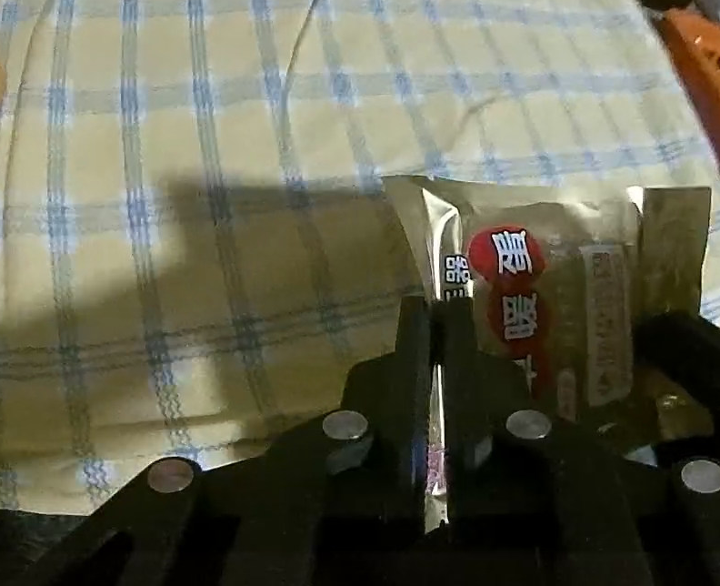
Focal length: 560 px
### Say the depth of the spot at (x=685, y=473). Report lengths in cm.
6.5 cm

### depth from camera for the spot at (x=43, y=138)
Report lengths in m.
0.175 m

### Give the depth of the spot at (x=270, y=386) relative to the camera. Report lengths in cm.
17.4 cm

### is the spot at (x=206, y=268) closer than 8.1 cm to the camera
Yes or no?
No

